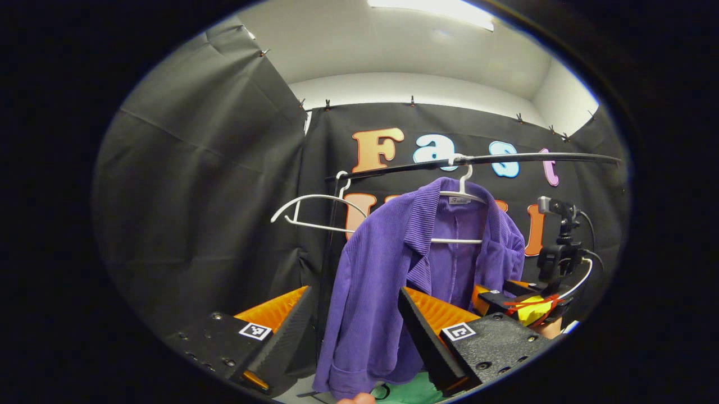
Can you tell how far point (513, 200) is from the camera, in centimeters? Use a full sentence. Point (513, 200) is at a depth of 65.9 centimeters.
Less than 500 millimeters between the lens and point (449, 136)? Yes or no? No.
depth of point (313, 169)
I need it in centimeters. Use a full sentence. Point (313, 169) appears at a camera distance of 94.9 centimeters.
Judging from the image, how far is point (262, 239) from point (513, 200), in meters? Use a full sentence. The distance separating point (262, 239) and point (513, 200) is roughly 1.215 meters.
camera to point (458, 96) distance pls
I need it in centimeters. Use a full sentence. The depth of point (458, 96) is 142.8 centimeters.
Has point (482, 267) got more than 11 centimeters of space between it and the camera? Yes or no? Yes.
